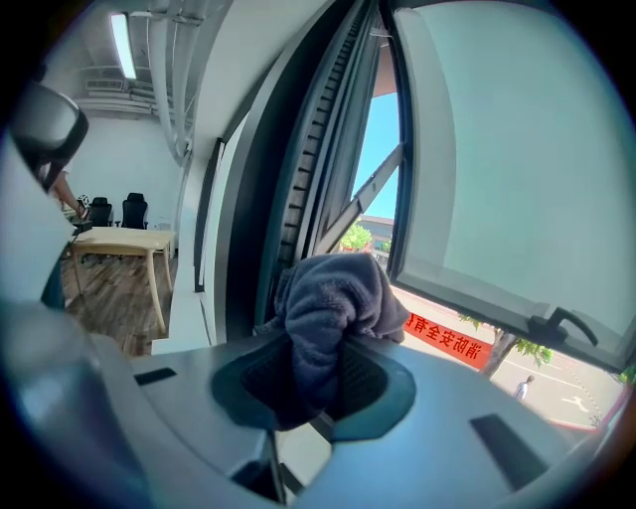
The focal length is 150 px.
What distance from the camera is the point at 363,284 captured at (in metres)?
0.086

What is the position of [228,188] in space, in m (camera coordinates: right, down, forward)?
(-0.095, -0.069, 0.134)

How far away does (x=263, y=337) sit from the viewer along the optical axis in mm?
77

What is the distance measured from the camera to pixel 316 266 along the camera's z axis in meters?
0.092

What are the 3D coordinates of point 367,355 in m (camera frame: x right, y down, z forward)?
(0.023, 0.050, 0.064)

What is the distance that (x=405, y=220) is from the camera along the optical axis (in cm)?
30.2

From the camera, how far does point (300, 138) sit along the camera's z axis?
0.322ft

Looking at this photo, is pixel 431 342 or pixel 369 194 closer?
pixel 369 194

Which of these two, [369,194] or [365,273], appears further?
[369,194]

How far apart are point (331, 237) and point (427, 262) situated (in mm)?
271

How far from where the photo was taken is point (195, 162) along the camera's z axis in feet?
4.952

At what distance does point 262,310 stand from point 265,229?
7.7 cm

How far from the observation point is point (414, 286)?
311mm

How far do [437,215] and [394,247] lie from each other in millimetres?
121

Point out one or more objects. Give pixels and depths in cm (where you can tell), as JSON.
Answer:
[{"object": "open sash", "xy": [497, 149]}, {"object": "bunched dark grey cloth", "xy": [333, 297], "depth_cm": 7.9}]

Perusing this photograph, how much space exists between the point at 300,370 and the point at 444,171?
1.251 feet

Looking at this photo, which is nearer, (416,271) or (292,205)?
(292,205)

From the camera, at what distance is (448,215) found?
0.802 ft
